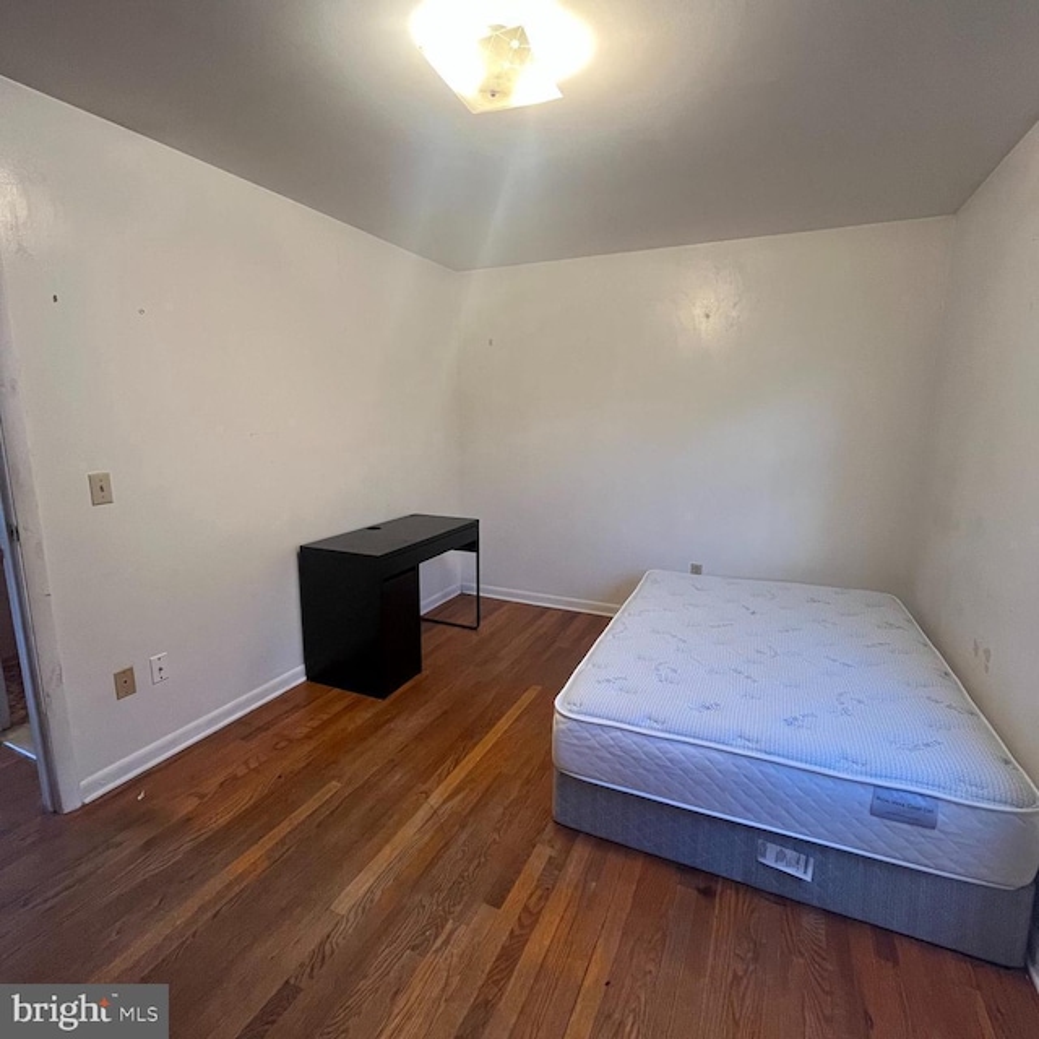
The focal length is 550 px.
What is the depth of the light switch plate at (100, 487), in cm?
188.9
